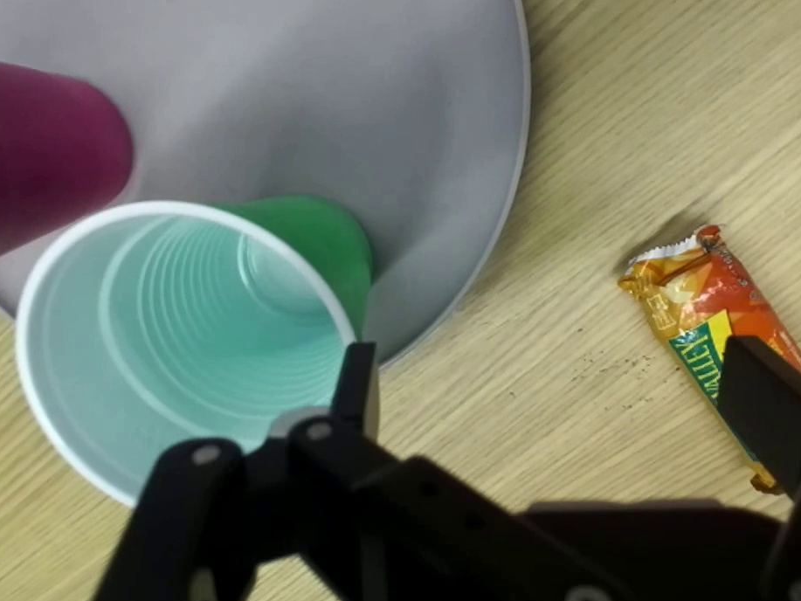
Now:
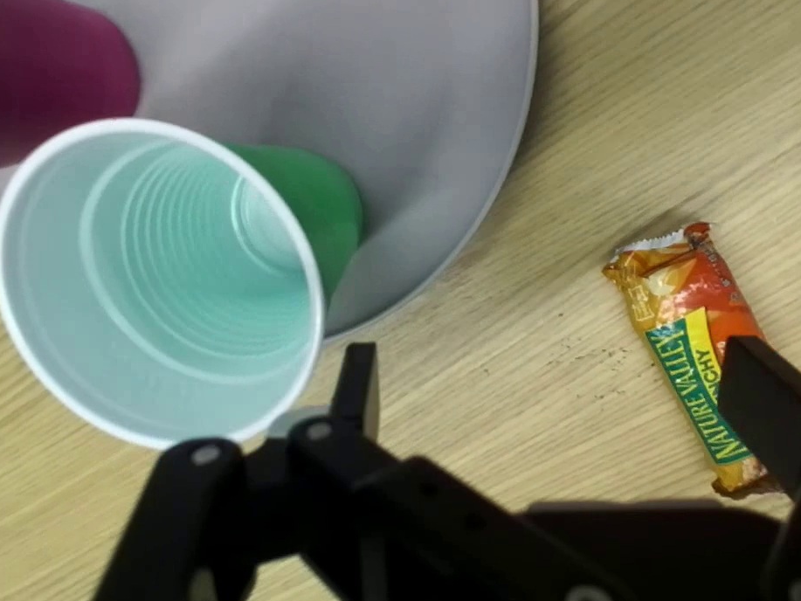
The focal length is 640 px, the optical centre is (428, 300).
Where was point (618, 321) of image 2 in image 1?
[638, 329]
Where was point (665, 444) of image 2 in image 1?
[698, 446]
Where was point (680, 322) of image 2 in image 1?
[702, 327]
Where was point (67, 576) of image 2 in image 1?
out of view
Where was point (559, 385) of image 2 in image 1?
[586, 400]
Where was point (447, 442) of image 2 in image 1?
[481, 469]
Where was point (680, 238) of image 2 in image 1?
[693, 244]
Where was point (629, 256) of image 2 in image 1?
[643, 266]
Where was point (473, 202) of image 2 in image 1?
[481, 228]
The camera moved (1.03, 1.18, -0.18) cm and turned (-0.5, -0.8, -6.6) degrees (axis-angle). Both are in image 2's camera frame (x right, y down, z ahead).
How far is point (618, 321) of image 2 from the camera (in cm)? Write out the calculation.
Same point in image 1: (638, 329)
Lens distortion: small
With the camera's turn undone = (638, 329) rotated by (0.5, 0.8, 6.6) degrees = (643, 348)
Disparity in y = 348 − 321 = 27 px
Pixels from centre = 348 − 300 = 48 px
Depth = (focal length × move down − pixels from centre × move ahead) / disparity = (640 × 1.18 − 48 × (-0.18)) / 27 = (755.2 − (-8.64)) / 27 = 763.84 / 27 = 28.3 cm
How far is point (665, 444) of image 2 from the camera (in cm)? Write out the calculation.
Same point in image 1: (698, 446)
Lens distortion: small
With the camera's turn undone = (698, 446) rotated by (0.5, 0.8, 6.6) degrees = (690, 472)
Disparity in y = 472 − 444 = 28 px
Pixels from centre = 472 − 300 = 172 px
Depth = (focal length × move down − pixels from centre × move ahead) / disparity = (640 × 1.18 − 172 × (-0.18)) / 28 = (755.2 − (-30.96)) / 28 = 786.16 / 28 = 28.1 cm
